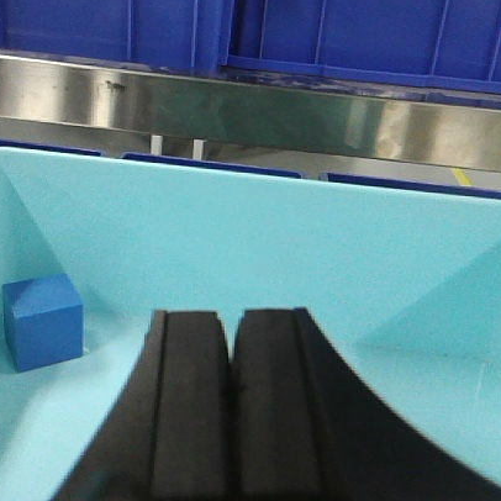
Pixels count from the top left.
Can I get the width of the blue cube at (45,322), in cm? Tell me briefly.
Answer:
Edge to edge, the blue cube at (45,322) spans 4.2cm.
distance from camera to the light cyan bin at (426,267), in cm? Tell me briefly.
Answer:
The light cyan bin at (426,267) sits 35.4cm from the camera.
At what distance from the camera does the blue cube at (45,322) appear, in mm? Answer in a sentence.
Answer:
The camera is separated from the blue cube at (45,322) by 315mm.
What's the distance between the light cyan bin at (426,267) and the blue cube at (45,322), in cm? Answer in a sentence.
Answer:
The real-world distance between the light cyan bin at (426,267) and the blue cube at (45,322) is approximately 21.4cm.
